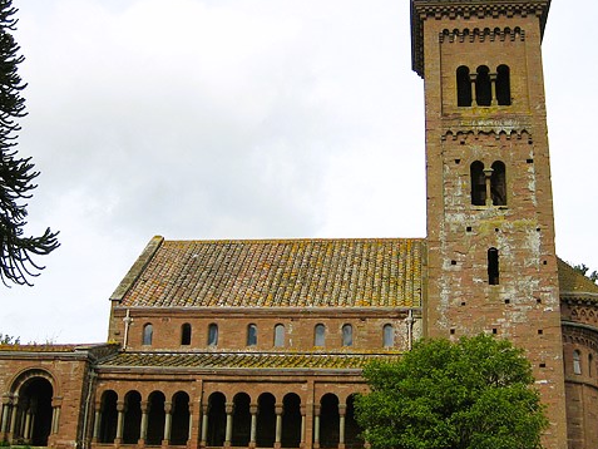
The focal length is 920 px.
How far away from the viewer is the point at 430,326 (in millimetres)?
46430

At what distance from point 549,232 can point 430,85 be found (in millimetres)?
10483

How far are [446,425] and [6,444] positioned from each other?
75.4ft

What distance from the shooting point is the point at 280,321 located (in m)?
53.6

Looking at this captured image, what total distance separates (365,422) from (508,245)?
590 inches

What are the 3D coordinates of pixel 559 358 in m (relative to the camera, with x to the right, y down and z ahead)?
(12.80, 6.56, 44.90)

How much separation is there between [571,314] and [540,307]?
4245 mm

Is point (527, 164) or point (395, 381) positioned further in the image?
point (527, 164)

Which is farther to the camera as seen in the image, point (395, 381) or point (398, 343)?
point (398, 343)

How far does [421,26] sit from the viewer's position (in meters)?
52.6

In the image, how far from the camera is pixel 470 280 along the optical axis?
154ft

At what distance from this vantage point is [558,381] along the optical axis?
146 ft

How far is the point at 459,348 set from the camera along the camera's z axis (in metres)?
37.7

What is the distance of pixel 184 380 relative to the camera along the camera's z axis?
49839 millimetres

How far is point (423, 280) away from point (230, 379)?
39.1ft

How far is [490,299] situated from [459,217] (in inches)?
184

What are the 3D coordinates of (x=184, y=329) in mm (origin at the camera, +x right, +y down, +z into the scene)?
(-6693, 6148, 54481)

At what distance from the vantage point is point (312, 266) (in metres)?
57.3

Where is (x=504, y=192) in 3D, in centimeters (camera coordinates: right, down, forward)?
(1103, -172, 4916)

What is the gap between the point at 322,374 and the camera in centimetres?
4845

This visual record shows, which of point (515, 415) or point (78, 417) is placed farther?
point (78, 417)
